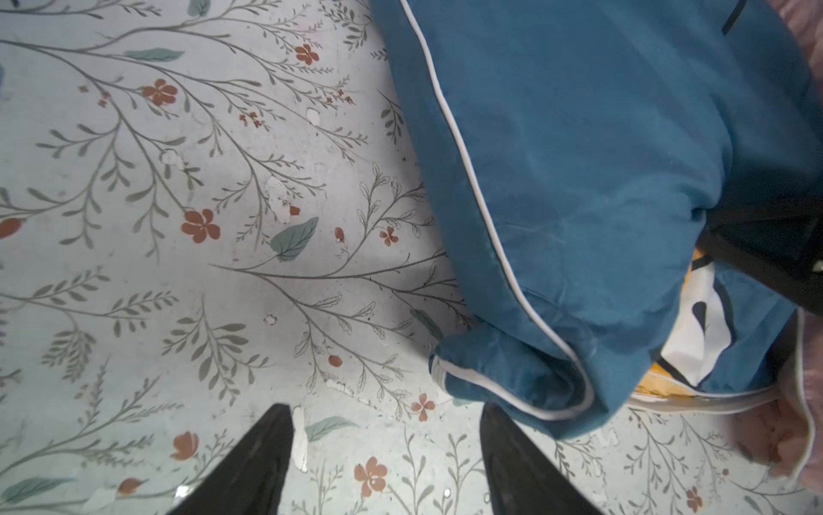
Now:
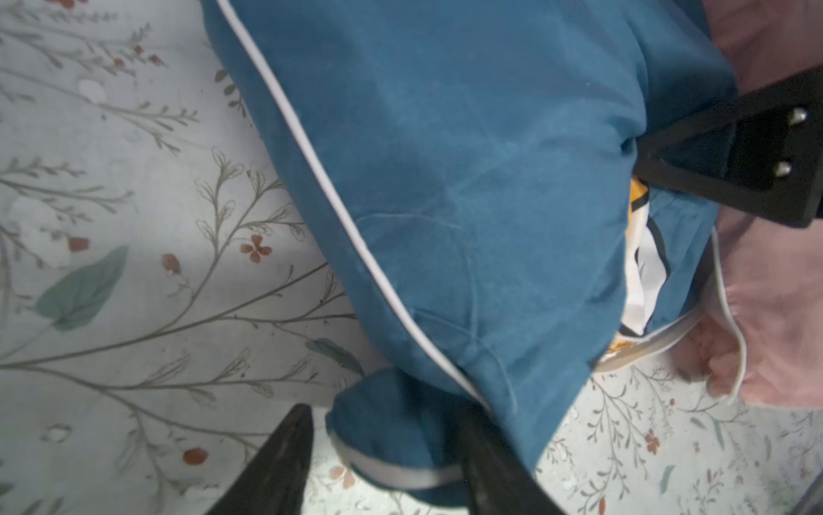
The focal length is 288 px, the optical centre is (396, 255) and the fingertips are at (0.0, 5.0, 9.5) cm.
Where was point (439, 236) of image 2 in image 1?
[549, 246]
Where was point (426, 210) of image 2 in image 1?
[543, 228]
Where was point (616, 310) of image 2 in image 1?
[666, 326]
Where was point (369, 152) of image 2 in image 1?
[512, 188]
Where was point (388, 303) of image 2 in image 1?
[508, 280]
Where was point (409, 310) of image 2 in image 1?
[521, 287]
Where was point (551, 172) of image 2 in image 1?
[630, 220]
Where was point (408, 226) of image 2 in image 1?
[529, 236]
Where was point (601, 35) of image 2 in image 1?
[690, 126]
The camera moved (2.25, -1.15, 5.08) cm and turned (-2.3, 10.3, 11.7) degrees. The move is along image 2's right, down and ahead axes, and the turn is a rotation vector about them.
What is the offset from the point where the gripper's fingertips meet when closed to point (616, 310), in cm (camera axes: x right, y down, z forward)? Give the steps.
Same point in image 1: (666, 326)
Lens distortion: small, but non-square pixels can throw off triangulation
Estimated depth ≈ 10.2 cm
Right of the camera = (x - centre x) × depth / focal length = (616 - 396) × 10.2 / 288 = 7.8 cm
Down from the camera = (y - centre y) × depth / focal length = (310 - 255) × 10.2 / 288 = 1.9 cm
From the fingertips = (right, down, depth) - fingertips = (7.8, 1.9, 10.2) - (0.0, 5.0, 9.5) = (7.8, -3.1, 0.7) cm
Would the fingertips close on that exact spot? no
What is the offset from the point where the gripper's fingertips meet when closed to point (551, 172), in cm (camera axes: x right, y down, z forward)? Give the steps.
Same point in image 1: (630, 220)
Lens distortion: small, but non-square pixels can throw off triangulation
Estimated depth ≈ 9.2 cm
Right of the camera ≈ 5.0 cm
Down from the camera ≈ -2.5 cm
From the fingertips = (right, down, depth) - fingertips = (5.0, -2.5, 9.2) - (0.0, 5.0, 9.5) = (5.0, -7.5, -0.3) cm
Would the fingertips close on that exact spot? no
